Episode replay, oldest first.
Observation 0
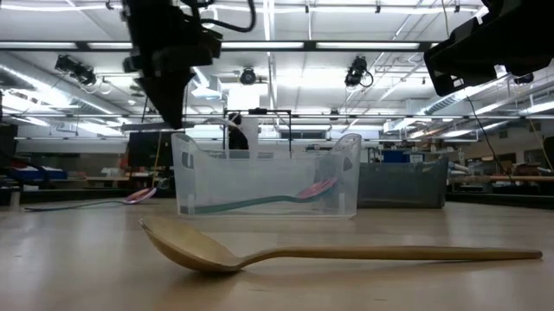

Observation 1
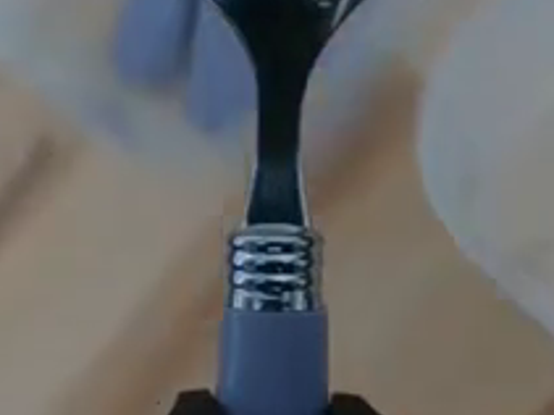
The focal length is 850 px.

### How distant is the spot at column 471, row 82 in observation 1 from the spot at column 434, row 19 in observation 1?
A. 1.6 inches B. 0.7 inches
B.

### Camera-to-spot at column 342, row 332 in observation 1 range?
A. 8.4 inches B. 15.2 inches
A.

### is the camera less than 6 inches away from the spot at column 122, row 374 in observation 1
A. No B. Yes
A.

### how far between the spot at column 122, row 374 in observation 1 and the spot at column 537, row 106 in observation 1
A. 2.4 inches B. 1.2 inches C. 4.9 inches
C.

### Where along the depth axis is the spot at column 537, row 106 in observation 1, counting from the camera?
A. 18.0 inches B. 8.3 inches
B.

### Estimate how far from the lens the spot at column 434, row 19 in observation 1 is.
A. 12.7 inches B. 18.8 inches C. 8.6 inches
C.

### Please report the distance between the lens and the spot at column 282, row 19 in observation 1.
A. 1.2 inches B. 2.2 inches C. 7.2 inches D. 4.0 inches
D.

